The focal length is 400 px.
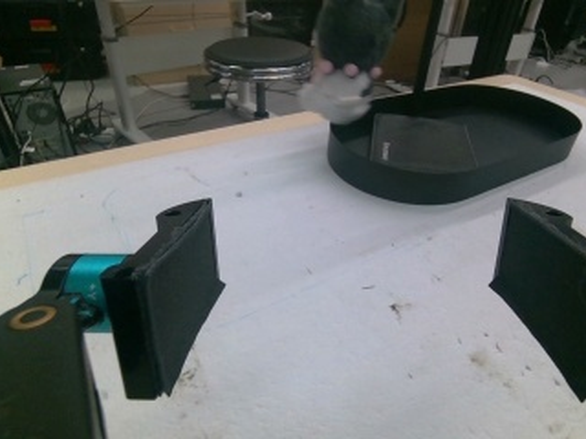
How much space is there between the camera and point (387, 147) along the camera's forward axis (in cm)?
36.1

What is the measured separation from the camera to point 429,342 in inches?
8.22

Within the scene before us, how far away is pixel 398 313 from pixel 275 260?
0.084 metres

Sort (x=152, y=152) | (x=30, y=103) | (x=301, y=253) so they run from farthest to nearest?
(x=30, y=103) → (x=152, y=152) → (x=301, y=253)

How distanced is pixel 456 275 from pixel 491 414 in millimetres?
92

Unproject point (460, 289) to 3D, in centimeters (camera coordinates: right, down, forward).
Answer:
(10.5, 4.4, 24.0)

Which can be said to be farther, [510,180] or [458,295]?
[510,180]

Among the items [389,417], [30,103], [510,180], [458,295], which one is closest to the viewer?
[389,417]

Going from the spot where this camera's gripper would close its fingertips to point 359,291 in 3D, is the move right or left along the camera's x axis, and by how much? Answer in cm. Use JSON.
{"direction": "right", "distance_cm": 2.3}

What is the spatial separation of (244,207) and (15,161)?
1.285 metres

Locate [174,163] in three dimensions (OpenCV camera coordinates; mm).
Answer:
(-103, -49, 360)

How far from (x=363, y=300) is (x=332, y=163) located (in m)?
0.157

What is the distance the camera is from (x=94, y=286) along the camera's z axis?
0.262 feet

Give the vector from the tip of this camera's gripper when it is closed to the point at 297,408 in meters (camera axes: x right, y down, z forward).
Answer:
(-0.016, 0.079, 0.068)

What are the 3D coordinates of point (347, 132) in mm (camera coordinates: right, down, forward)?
(55, -87, 396)

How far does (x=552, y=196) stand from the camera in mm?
330

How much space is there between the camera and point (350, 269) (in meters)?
0.253

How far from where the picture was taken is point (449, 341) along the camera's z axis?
0.210m

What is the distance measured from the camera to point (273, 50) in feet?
3.778

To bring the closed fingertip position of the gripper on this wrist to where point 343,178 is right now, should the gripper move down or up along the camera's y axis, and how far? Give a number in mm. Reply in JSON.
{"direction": "up", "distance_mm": 43}

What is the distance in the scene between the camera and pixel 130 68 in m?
1.660

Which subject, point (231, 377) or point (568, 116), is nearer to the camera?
point (231, 377)

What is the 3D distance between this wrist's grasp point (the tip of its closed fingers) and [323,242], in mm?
163

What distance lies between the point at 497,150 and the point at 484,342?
263mm

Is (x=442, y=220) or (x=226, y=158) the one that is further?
(x=226, y=158)

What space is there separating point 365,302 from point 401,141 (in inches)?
7.67

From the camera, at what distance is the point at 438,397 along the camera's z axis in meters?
0.184
